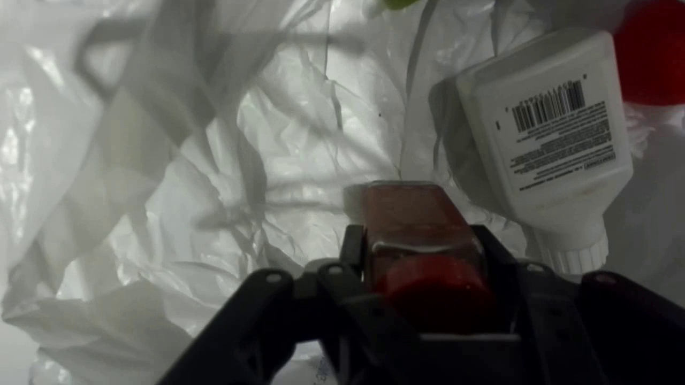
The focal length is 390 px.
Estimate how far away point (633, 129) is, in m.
0.180
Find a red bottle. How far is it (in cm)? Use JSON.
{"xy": [409, 205], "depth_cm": 17.5}
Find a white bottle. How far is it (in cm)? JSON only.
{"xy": [551, 123], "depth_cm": 16.3}
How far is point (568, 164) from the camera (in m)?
0.171
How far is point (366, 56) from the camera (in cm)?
18.6
